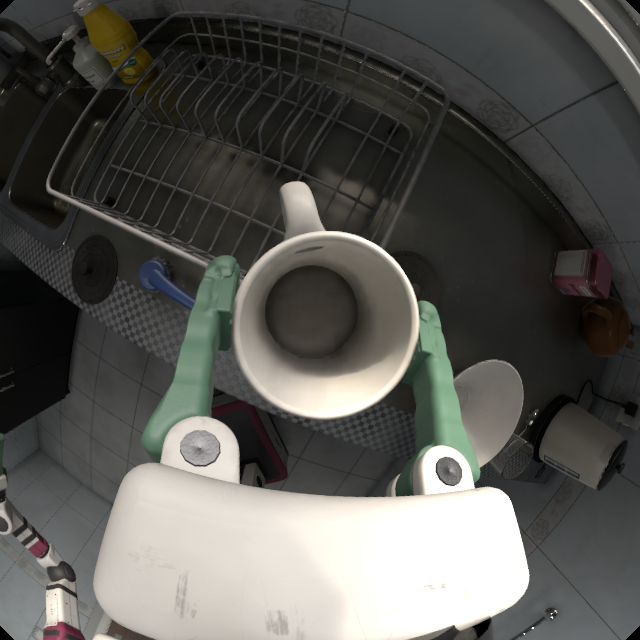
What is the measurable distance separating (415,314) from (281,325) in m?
0.108

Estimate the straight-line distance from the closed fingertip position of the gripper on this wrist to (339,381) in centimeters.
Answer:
4.4

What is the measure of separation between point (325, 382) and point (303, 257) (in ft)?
0.230

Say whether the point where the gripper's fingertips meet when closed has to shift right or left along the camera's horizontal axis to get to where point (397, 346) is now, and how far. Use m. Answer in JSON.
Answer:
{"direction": "right", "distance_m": 0.034}

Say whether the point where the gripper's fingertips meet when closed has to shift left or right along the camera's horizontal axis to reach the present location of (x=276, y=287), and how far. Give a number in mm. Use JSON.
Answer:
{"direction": "left", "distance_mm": 34}

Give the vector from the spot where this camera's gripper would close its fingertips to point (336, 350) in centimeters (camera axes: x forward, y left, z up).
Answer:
(6.3, -1.0, -3.2)

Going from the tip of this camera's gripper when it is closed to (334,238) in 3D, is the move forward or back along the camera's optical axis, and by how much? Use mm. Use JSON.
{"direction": "back", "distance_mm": 33}

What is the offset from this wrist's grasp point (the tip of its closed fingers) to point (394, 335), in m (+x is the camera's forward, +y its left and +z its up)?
(-0.007, -0.034, -0.017)

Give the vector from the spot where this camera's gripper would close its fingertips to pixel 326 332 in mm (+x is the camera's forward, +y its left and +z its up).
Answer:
(61, -2, -18)

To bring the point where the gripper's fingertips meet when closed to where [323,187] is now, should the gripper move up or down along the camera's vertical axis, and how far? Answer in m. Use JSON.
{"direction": "up", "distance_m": 0.172}

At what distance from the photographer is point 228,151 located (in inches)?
12.30

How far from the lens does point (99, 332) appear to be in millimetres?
1066

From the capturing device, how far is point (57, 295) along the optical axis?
0.839m

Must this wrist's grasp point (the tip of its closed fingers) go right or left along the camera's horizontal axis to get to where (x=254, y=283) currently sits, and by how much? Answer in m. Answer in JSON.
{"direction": "left", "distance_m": 0.029}

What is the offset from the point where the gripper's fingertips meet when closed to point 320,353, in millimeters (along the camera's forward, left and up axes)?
(62, 2, -34)

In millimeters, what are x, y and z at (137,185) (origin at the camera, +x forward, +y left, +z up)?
(303, 277, 204)

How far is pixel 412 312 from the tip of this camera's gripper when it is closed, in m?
0.046

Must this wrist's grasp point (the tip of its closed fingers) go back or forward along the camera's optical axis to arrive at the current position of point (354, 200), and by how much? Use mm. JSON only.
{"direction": "forward", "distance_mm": 185}

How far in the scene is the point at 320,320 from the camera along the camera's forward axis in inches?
7.68

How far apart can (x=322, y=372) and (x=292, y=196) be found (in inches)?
4.08
